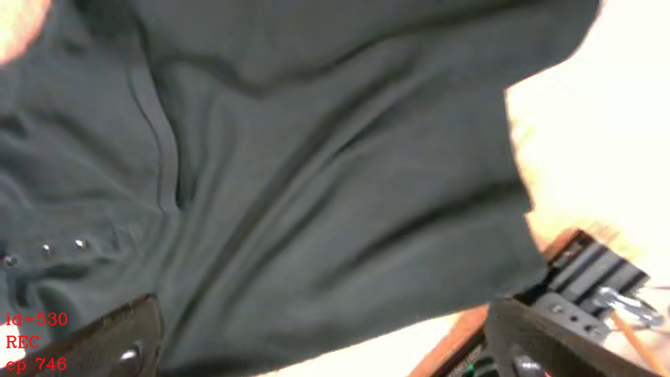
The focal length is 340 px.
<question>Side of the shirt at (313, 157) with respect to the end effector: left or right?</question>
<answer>I'm going with left.</answer>
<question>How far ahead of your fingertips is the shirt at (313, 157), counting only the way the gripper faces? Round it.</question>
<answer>19 cm or so.</answer>
